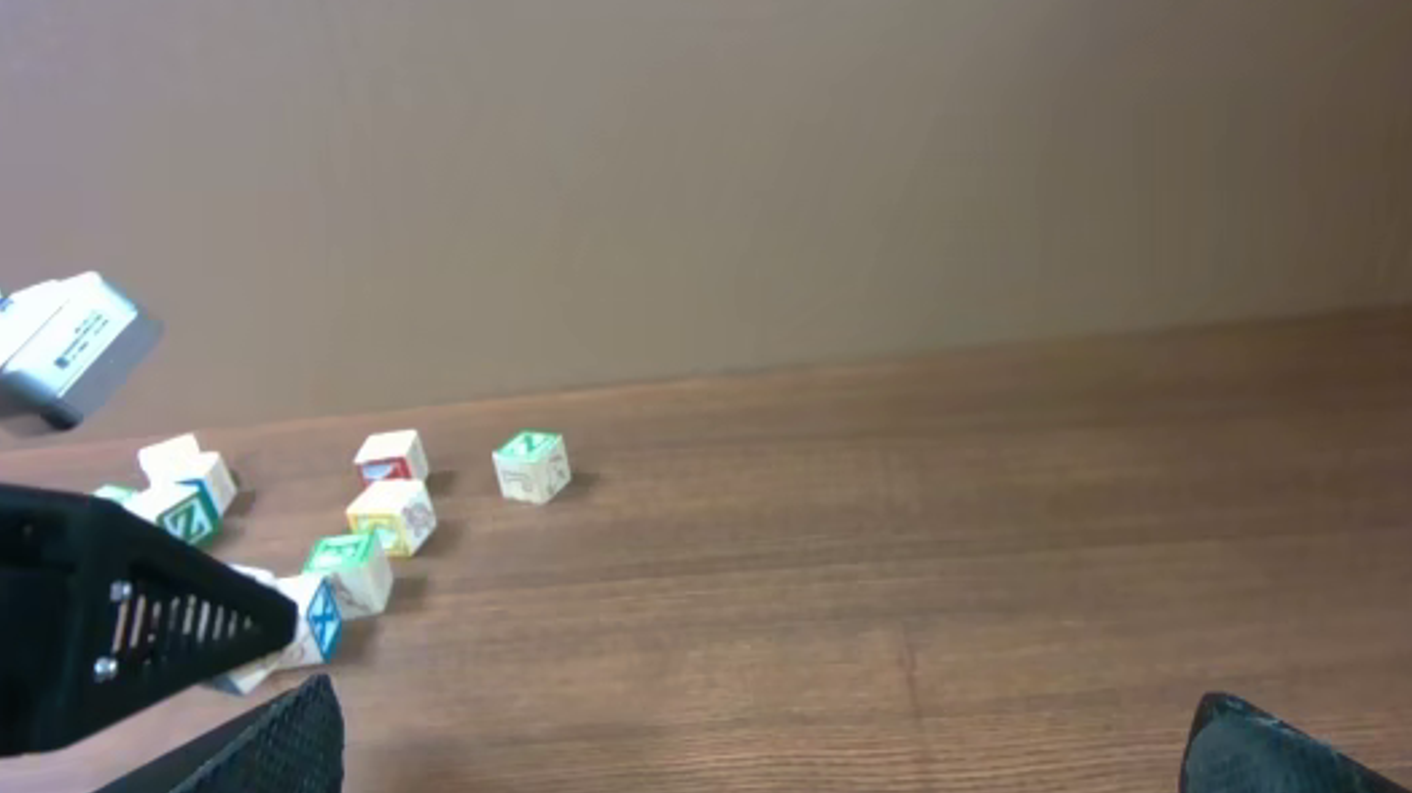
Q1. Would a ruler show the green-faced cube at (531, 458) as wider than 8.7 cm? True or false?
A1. False.

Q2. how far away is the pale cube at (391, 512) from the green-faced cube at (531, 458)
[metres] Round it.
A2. 0.08 m.

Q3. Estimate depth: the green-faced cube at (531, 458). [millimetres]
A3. 485 mm.

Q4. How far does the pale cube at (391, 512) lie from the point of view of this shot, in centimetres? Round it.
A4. 45 cm.

